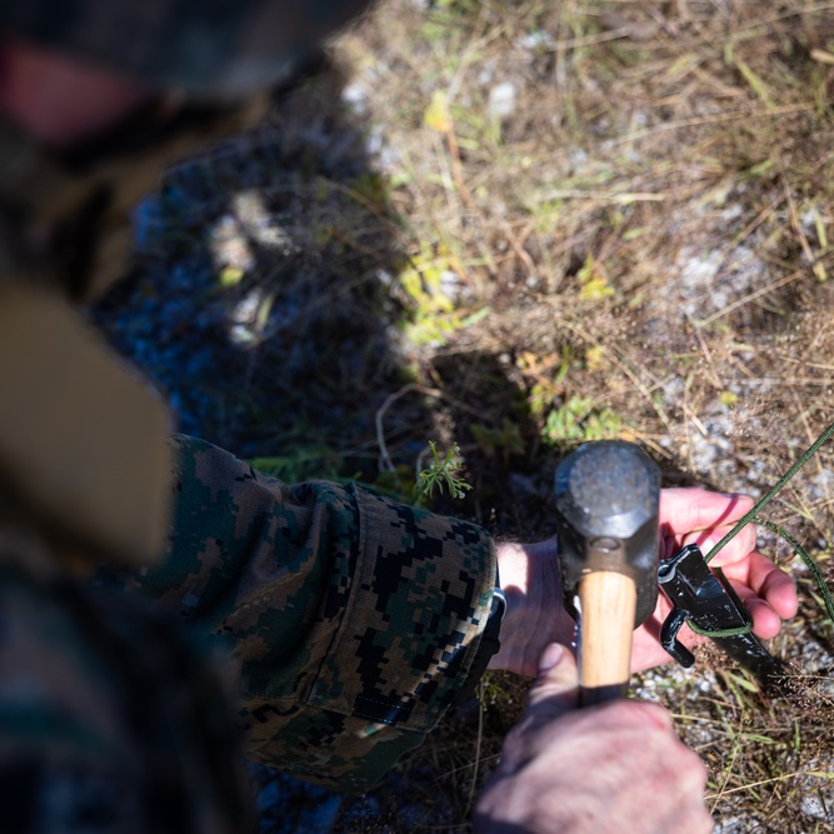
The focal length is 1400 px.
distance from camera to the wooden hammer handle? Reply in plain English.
The wooden hammer handle sits about 85 centimetres away.
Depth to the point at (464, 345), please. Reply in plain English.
121 centimetres, roughly.
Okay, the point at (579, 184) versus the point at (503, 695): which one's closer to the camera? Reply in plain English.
The nearer one is the point at (503, 695).
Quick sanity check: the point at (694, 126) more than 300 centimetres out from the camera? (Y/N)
N
